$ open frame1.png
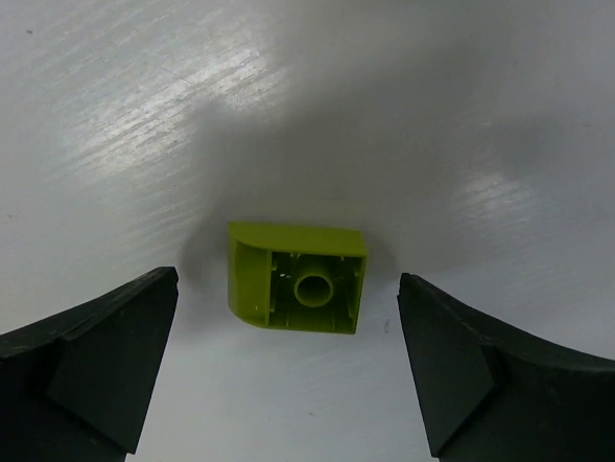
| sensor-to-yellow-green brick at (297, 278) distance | 134 millimeters |
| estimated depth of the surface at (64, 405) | 80 millimeters |
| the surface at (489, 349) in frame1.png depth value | 79 millimeters |
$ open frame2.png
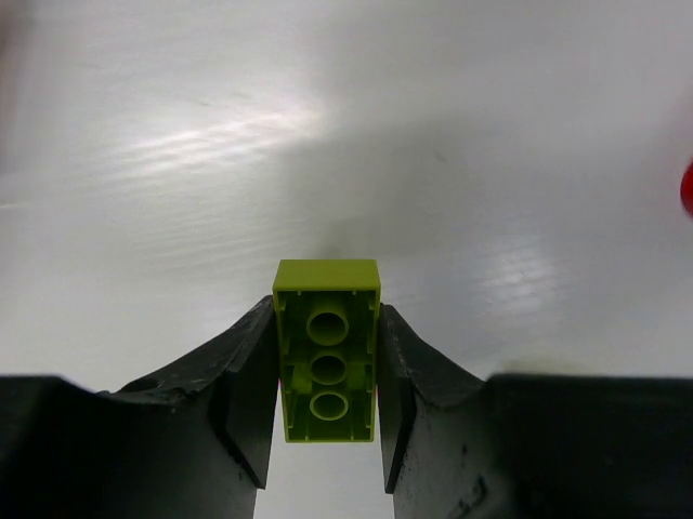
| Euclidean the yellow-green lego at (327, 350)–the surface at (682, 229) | 157 millimeters |
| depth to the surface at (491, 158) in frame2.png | 165 millimeters |
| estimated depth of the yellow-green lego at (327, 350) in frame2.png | 134 millimeters |
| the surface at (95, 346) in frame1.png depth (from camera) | 92 millimeters |
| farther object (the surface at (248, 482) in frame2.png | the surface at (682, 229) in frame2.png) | The surface at (682, 229) in frame2.png |
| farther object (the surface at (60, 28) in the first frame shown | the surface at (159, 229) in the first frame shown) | The surface at (159, 229) in the first frame shown |
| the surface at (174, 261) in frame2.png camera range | 182 millimeters |
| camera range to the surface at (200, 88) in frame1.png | 132 millimeters |
